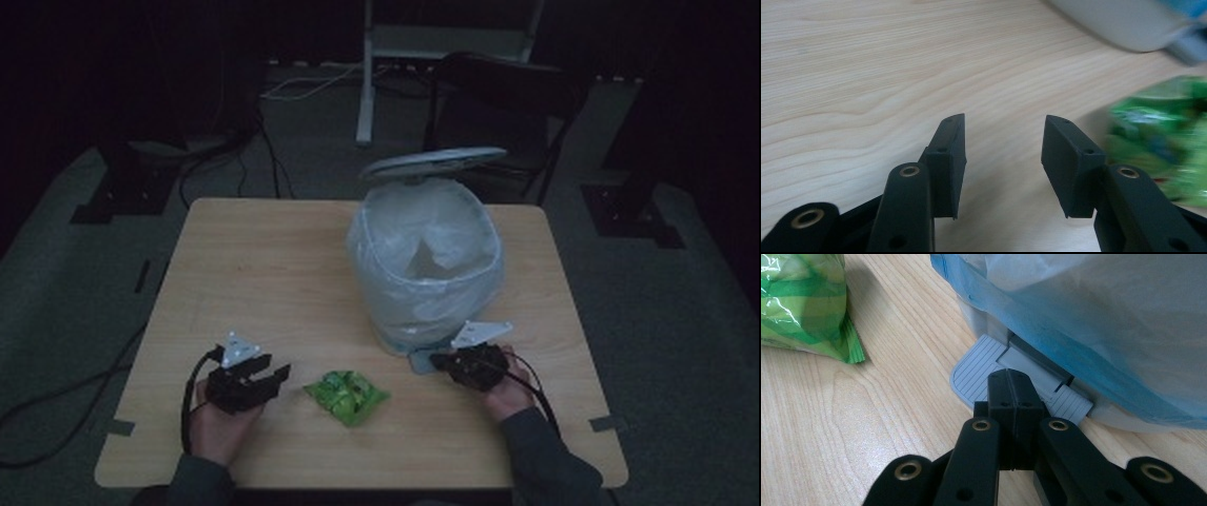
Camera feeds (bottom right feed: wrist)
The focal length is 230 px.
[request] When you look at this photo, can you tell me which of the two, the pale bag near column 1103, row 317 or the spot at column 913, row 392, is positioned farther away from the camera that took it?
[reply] the spot at column 913, row 392
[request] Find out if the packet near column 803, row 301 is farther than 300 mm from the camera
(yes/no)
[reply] no
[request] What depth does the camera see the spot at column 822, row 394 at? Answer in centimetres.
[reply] 13.4 cm
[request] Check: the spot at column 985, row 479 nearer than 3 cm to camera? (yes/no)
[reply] no
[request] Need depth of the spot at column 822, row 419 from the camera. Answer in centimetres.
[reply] 12.7 cm
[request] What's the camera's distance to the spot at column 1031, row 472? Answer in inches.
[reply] 4.2 in
